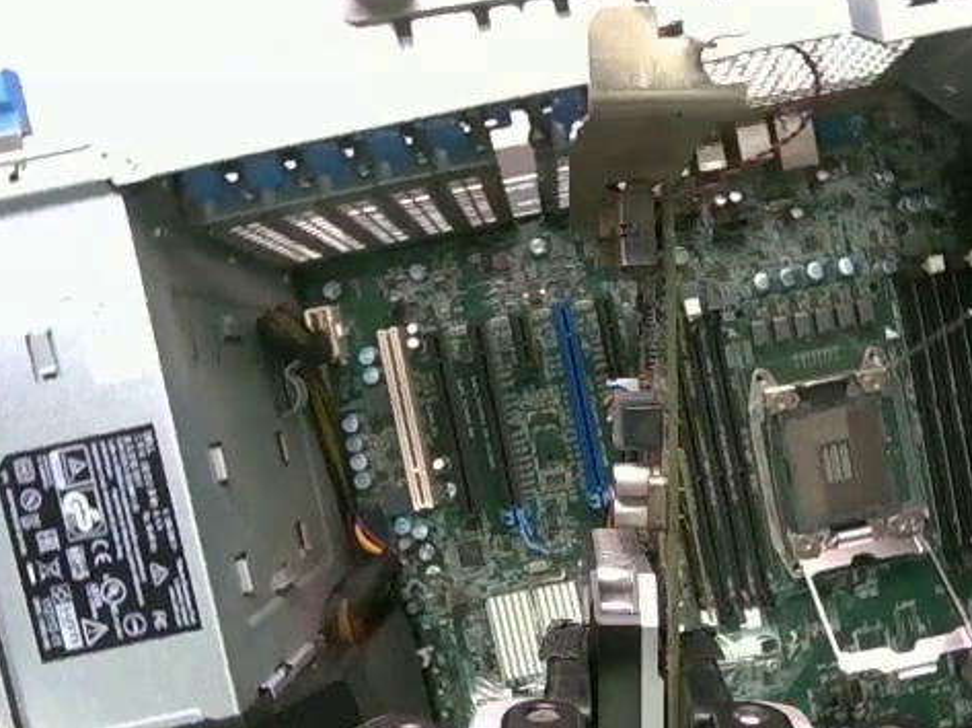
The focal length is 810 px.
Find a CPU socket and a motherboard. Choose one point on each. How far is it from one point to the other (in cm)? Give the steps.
CPU socket: at (835, 508), depth ≈ 39.4 cm
Motherboard: at (847, 399), depth ≈ 39.3 cm
Offset in the image plane ≈ 5.3 cm
Depth offset = 39.4 - 39.3 = 0.1 cm
Distance = √(offset in the image plane² + depth offset²) = √(5.3² + 0.1²) = 5.3 cm
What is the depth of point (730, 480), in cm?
39.3
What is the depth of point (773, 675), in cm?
39.7
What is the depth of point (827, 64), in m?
0.31
